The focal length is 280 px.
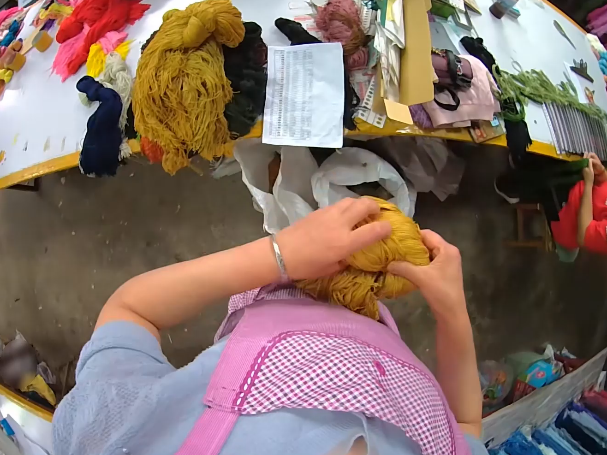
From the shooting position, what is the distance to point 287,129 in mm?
718

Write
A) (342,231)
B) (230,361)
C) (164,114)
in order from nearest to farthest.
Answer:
(230,361)
(342,231)
(164,114)

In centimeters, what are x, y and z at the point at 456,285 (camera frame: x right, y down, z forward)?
(20.2, 7.3, 32.8)

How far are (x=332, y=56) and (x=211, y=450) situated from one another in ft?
2.639

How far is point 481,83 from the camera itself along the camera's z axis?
0.665 m

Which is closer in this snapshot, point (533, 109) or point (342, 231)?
point (342, 231)

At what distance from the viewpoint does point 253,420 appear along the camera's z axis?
16.5 cm

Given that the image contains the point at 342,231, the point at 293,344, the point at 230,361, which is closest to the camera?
the point at 230,361

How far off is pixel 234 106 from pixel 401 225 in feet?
1.559

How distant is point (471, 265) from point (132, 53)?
1.916m

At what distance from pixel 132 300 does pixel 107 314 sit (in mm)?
44

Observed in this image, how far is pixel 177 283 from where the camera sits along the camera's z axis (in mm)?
294

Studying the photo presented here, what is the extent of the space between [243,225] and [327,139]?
2.659 ft

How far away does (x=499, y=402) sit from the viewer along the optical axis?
4.170 ft

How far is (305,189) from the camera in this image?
98.0 cm

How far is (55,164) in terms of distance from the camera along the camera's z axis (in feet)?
2.256

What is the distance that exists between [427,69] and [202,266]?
2.268 ft

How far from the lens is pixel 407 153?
115.6 centimetres

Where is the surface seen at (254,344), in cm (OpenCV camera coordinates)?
(-4.3, 10.3, 23.3)

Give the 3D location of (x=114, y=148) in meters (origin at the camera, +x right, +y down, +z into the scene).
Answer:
(-0.540, -0.235, 0.662)

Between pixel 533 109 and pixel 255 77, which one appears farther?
pixel 533 109

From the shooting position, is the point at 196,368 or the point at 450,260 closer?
the point at 196,368

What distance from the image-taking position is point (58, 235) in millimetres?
1321
